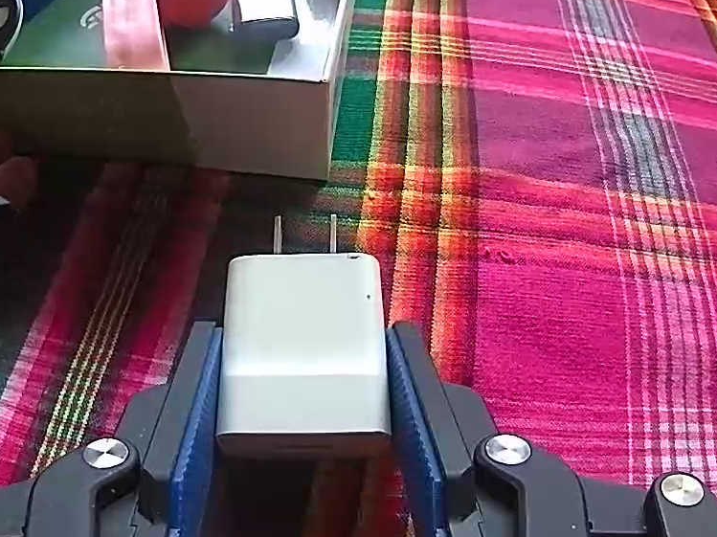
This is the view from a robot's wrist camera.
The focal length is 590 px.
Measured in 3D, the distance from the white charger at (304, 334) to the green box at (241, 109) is 5.9 cm.
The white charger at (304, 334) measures 3.1 cm across.
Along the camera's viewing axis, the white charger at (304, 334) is 11.2 cm out.
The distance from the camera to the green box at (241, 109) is 14.4 cm.
